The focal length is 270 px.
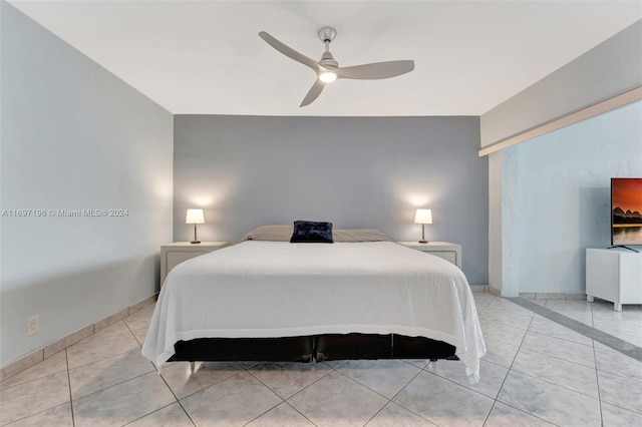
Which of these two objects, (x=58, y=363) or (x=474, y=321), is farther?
(x=58, y=363)

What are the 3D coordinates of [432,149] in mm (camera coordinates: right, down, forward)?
(1536, -875, 3758)

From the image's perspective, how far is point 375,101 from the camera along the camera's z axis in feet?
10.6

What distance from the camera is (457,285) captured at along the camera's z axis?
1.57 meters

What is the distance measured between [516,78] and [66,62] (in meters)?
3.93

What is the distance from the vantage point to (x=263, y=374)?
1.76 m

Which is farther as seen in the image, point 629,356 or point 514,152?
point 514,152

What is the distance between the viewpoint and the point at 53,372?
1.78 meters

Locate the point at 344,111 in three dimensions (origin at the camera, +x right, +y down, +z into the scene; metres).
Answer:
(0.31, -1.33, 3.56)

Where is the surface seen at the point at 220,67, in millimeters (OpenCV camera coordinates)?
(-909, -1317, 2469)

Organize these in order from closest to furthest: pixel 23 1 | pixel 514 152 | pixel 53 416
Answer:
1. pixel 53 416
2. pixel 23 1
3. pixel 514 152

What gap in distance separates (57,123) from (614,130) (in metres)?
5.74

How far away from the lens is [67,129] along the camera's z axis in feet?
7.04

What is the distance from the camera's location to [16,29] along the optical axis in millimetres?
1798

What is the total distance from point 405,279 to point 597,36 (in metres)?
2.35

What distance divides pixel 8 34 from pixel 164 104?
1.62m

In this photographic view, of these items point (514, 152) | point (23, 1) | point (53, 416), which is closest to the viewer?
point (53, 416)

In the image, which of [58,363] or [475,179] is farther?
[475,179]

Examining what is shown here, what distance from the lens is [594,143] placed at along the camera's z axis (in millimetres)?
3365

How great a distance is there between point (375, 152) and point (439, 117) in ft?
3.29

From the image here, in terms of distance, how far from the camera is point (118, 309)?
106 inches

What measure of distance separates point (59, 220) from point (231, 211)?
5.97 feet

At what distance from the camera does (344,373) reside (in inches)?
69.9
